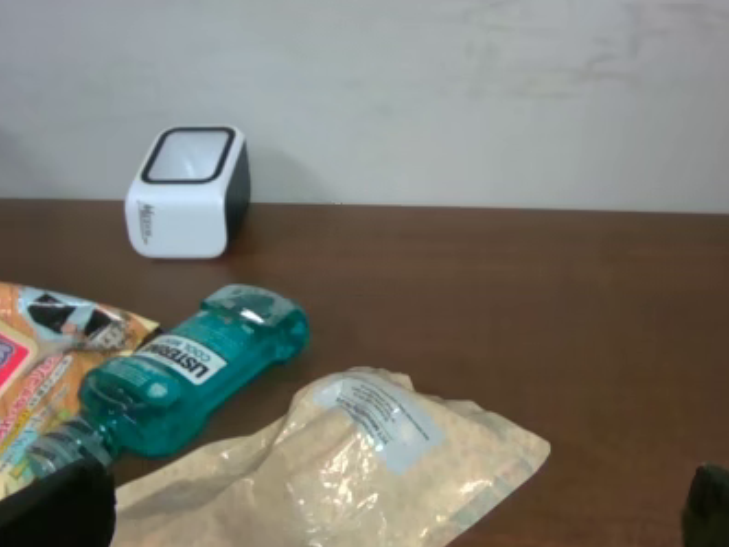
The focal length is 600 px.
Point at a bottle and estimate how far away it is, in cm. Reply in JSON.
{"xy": [153, 393], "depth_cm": 32.3}
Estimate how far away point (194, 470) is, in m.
0.281
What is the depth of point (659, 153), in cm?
57.3
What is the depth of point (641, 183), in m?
0.590
